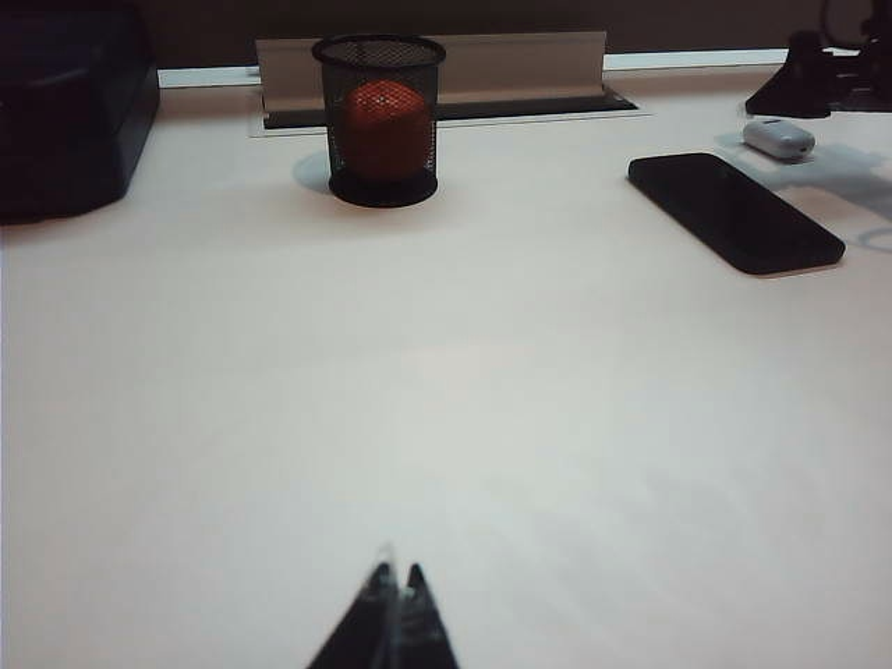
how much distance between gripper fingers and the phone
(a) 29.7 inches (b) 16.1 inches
b
